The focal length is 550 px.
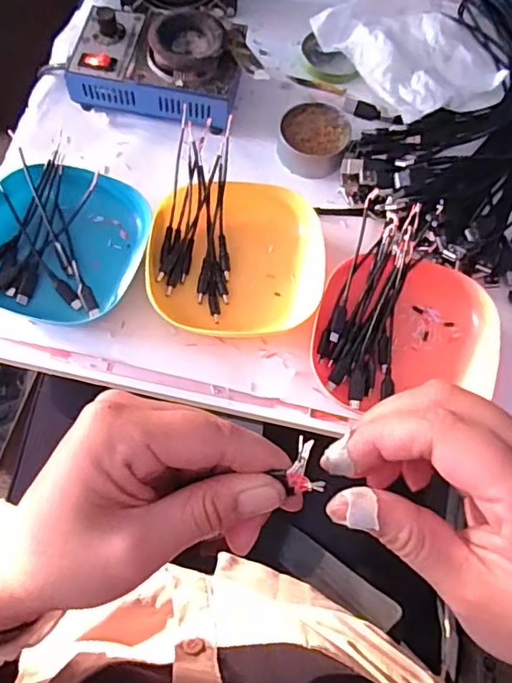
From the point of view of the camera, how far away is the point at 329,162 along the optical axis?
0.515m

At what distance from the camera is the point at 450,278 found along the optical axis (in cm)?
46.1

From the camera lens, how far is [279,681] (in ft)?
0.881

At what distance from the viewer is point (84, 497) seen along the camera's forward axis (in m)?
0.189

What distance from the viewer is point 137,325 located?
0.443 meters

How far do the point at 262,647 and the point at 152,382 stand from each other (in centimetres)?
20.7

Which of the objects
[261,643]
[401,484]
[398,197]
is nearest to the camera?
[401,484]

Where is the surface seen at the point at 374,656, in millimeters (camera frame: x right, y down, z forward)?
(70, 187, 323)

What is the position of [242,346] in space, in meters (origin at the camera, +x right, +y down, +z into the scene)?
(-0.011, 0.004, 0.443)

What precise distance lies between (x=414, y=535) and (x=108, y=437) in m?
0.114

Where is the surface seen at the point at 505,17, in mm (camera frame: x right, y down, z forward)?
(250, -325, 586)

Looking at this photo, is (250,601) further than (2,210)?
No

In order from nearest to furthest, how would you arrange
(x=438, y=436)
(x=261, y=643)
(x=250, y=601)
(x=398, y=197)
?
(x=438, y=436)
(x=261, y=643)
(x=250, y=601)
(x=398, y=197)

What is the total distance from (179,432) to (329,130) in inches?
15.90

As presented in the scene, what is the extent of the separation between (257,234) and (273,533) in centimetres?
25.5

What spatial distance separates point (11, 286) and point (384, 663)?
0.382 metres

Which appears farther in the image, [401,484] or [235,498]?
[401,484]

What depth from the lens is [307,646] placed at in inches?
11.29

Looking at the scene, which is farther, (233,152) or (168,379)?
(233,152)

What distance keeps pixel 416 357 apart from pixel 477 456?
0.898 feet

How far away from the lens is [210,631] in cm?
30.3

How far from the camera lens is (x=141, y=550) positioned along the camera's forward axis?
19.1cm

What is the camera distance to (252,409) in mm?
421
